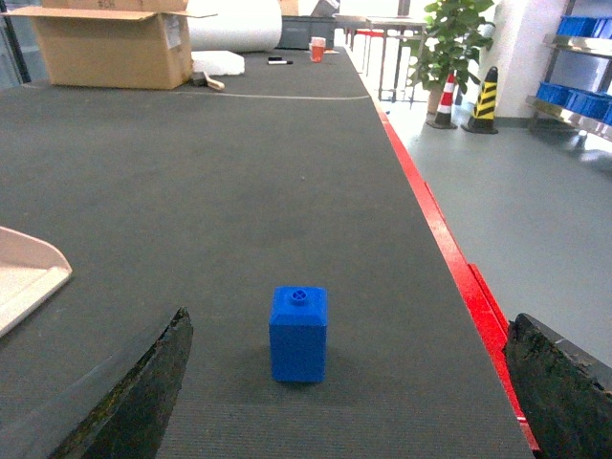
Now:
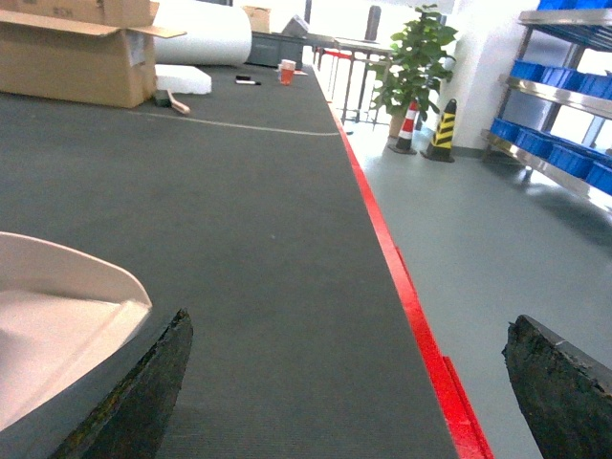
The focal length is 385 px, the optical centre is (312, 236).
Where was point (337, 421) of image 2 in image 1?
[361, 307]
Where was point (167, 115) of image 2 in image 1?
[204, 92]
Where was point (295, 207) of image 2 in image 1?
[324, 155]
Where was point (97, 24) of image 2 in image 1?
[136, 11]
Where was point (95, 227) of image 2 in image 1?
[142, 176]
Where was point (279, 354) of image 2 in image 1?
[308, 261]
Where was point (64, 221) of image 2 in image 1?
[115, 173]
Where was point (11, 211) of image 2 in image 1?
[72, 168]
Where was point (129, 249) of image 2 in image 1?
[172, 191]
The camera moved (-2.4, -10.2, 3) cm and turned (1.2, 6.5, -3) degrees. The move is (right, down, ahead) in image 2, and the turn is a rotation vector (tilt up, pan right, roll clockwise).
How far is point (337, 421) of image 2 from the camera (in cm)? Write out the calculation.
Same point in image 1: (361, 307)
Lens distortion: small
Corrected for the turn = (361, 307) rotated by (-1.2, -6.5, 3) degrees = (313, 316)
Disparity in y = 316 − 421 = -105 px
Pixels from centre = 316 − 236 = 80 px
Depth = (focal length × move down − pixels from centre × move ahead) / disparity = (385 × (-10.2) − 80 × 3) / (-105) = (-3927 − 240) / (-105) = -4167 / (-105) = 39.7 cm
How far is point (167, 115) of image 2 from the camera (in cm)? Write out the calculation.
Same point in image 1: (204, 92)
Lens distortion: small
Corrected for the turn = (204, 92) rotated by (-1.2, -6.5, 3) degrees = (164, 89)
Disparity in y = 89 − 115 = -26 px
Pixels from centre = 89 − 236 = -147 px
Depth = (focal length × move down − pixels from centre × move ahead) / disparity = (385 × (-10.2) − (-147) × 3) / (-26) = (-3927 − (-441)) / (-26) = -3486 / (-26) = 134.1 cm
